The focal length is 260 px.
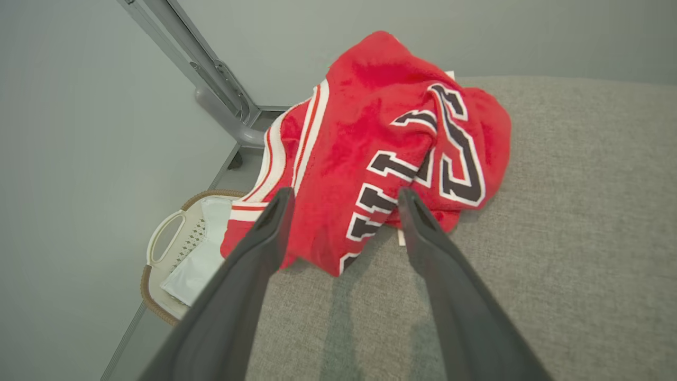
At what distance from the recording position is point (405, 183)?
5.10 inches

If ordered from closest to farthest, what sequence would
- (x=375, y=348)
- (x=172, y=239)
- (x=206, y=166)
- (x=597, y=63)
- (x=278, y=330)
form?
(x=375, y=348) → (x=278, y=330) → (x=597, y=63) → (x=172, y=239) → (x=206, y=166)

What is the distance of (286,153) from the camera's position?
19.5 centimetres

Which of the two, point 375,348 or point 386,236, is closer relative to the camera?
point 375,348

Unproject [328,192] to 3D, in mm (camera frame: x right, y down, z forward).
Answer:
(-5, 6, 140)

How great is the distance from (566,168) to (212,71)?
710mm

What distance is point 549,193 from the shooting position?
0.144 meters

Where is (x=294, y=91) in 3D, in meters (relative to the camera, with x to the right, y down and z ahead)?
(-0.115, -0.236, 0.671)

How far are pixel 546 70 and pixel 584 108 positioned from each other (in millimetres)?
327

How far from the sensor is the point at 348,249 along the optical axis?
12.8 cm

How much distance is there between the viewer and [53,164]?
383 millimetres

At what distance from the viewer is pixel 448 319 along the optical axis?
0.062 m

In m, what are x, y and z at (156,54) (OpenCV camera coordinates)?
(-0.360, -0.253, 0.496)

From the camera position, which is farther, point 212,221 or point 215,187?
point 215,187

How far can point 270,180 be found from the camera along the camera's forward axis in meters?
0.202

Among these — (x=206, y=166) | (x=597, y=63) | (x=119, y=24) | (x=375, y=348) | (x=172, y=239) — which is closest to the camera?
(x=375, y=348)

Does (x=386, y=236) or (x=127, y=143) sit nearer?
(x=386, y=236)

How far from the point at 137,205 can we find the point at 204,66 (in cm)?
35.1

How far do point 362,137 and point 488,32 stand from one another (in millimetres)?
398

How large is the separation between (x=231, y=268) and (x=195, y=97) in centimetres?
62.7

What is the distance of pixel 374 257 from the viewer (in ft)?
0.519

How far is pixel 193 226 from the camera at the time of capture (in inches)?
22.03

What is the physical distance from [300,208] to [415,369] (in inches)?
3.92
